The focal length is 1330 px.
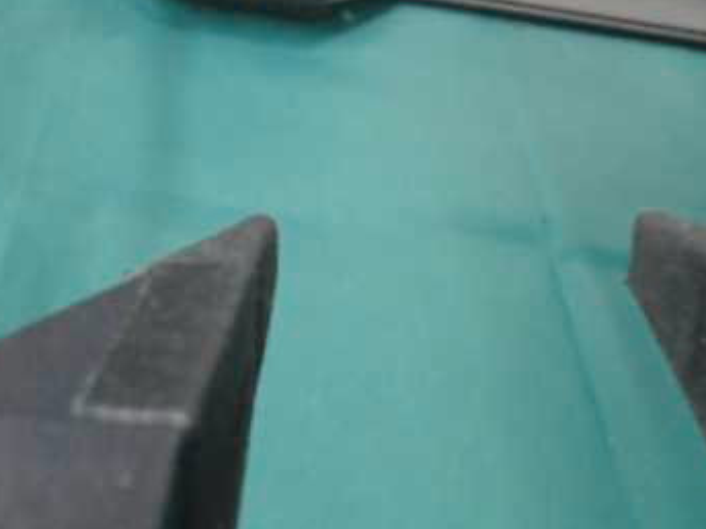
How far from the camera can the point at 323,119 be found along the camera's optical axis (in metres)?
0.704

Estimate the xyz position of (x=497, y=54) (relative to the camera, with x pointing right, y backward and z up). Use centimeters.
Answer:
(8.8, -81.4, 12.8)

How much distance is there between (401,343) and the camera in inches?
22.09

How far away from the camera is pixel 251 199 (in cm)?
62.7

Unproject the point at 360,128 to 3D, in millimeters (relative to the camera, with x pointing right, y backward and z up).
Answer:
(4, -706, 72)

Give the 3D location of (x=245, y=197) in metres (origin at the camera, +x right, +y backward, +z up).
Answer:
(-0.051, -0.628, 0.031)

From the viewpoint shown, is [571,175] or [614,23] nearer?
[571,175]

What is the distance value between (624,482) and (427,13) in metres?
0.409

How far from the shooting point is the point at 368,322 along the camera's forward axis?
567 mm

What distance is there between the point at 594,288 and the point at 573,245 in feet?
0.111

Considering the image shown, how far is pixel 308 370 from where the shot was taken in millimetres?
534

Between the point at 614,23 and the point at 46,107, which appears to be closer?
the point at 46,107

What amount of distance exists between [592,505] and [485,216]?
0.624ft

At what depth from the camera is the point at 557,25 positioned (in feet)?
2.837

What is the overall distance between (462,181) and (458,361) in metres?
0.147

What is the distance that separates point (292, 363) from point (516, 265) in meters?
0.141

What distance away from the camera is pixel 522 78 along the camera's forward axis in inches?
31.11

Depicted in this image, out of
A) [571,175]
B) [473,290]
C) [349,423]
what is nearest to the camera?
[349,423]

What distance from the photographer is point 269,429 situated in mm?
501

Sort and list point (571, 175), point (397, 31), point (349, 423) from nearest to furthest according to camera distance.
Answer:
point (349, 423)
point (571, 175)
point (397, 31)

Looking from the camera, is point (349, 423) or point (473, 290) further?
point (473, 290)

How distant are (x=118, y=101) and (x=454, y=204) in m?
0.180

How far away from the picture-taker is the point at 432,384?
1.780ft
